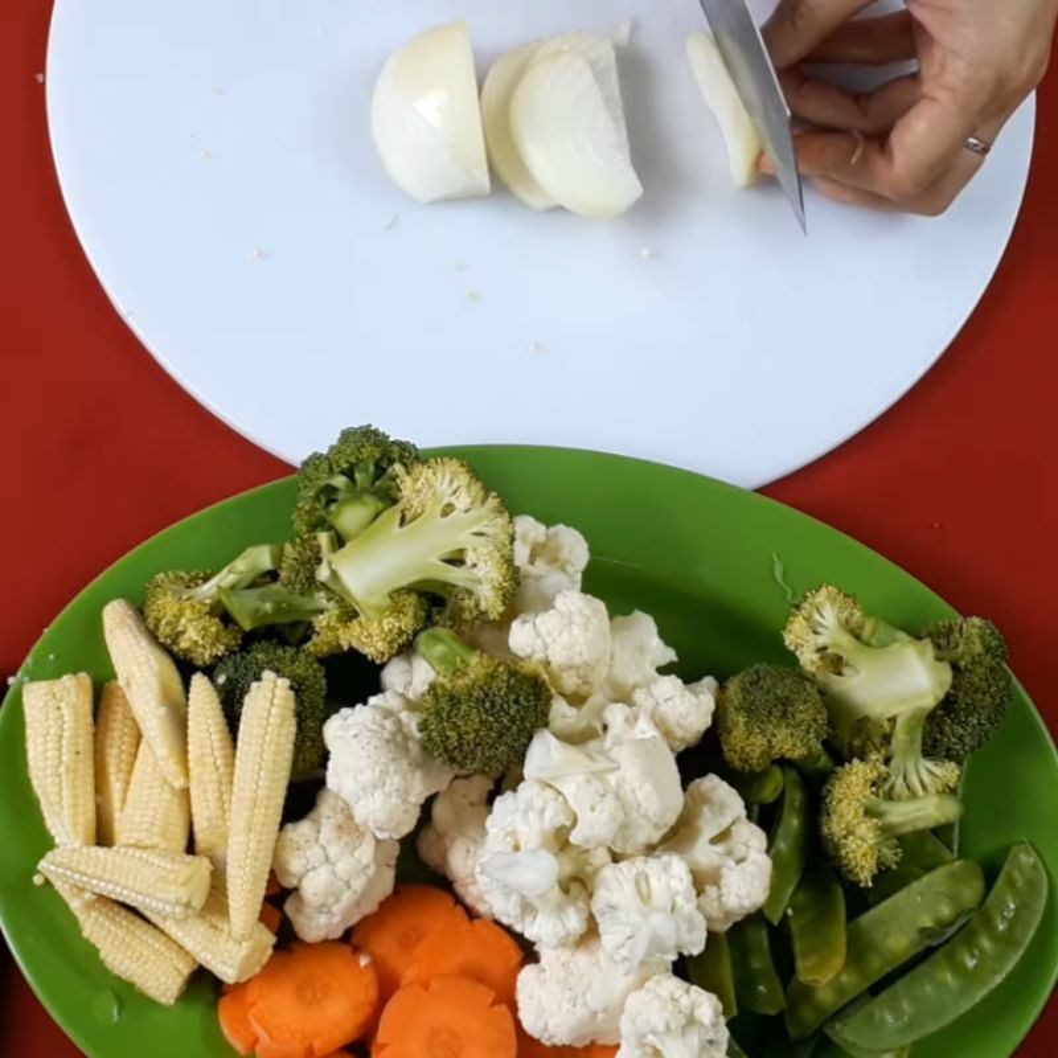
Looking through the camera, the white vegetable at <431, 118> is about 29.2 in away.
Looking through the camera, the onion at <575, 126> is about 29.4 in away.
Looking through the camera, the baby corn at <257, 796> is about 26.3 in away.
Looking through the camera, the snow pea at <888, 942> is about 27.5 in away.
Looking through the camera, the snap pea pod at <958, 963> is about 27.5 in away.
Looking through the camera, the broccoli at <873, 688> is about 28.1 in away.
